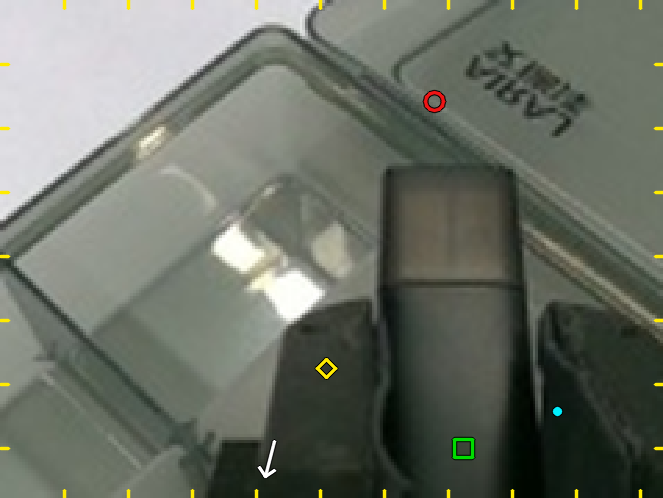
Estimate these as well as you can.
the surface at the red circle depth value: 21.4 centimeters
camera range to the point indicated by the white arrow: 7.0 centimeters
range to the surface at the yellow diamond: 8.6 centimeters
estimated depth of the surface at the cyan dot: 8.6 centimeters
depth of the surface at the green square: 8.7 centimeters
